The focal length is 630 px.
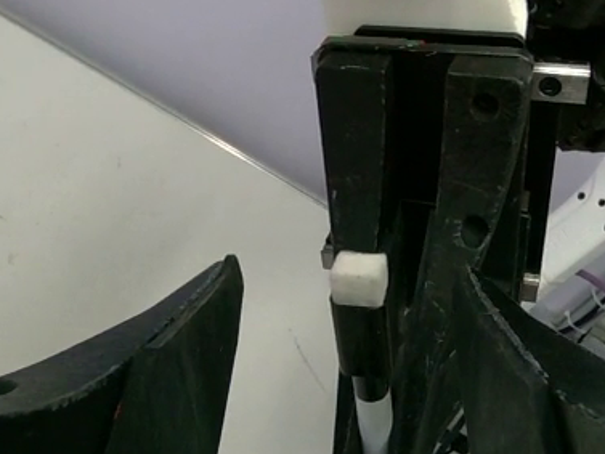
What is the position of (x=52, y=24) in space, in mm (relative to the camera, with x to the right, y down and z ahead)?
(-332, -271, 865)

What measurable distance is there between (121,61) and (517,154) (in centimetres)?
79.7

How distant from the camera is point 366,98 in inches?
6.52

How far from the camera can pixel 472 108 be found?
0.513 feet

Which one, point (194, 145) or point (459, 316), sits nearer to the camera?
point (459, 316)

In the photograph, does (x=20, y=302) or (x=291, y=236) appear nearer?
(x=20, y=302)

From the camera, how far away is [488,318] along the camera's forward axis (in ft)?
0.35

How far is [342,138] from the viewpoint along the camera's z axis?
0.565ft

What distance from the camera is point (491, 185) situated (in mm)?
160

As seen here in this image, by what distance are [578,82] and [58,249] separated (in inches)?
21.50

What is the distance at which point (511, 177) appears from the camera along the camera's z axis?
159 millimetres

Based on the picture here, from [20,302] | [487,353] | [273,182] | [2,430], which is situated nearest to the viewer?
[2,430]

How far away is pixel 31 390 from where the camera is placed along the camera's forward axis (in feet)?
0.27

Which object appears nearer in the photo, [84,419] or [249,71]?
[84,419]

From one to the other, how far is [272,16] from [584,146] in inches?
22.30

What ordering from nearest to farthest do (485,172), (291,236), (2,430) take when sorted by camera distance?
(2,430)
(485,172)
(291,236)

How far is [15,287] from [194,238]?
0.19m

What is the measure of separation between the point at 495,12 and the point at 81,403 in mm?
142

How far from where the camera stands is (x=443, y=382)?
0.566 ft

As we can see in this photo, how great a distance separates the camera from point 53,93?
2.482ft

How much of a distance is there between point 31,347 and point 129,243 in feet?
0.50

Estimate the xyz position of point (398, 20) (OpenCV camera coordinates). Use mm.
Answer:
(28, -60, 177)

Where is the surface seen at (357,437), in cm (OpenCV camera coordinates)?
(1.5, 5.6, 16.8)
